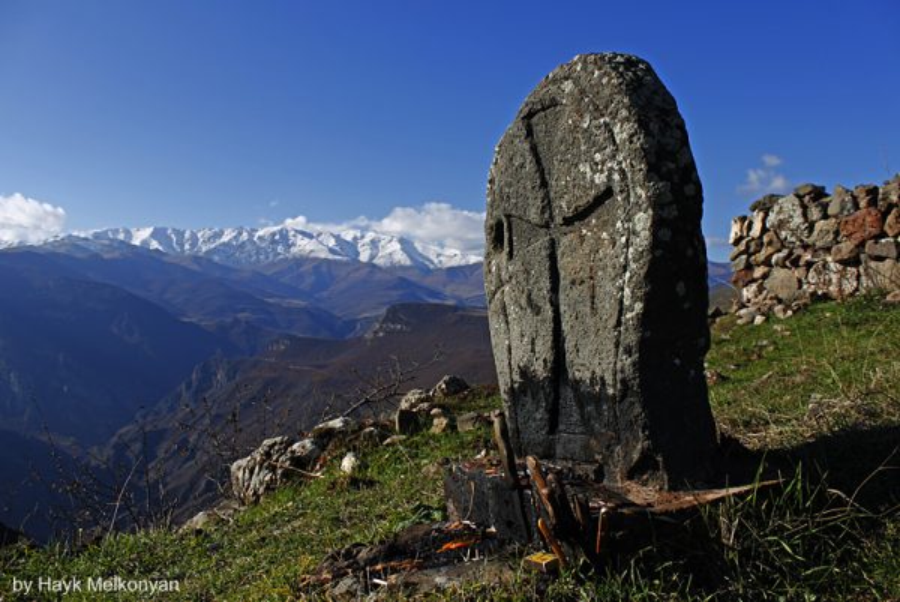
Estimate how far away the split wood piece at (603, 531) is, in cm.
353.6
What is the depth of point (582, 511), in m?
3.523
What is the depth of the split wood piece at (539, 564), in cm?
362.5
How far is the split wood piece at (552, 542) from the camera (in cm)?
361.6
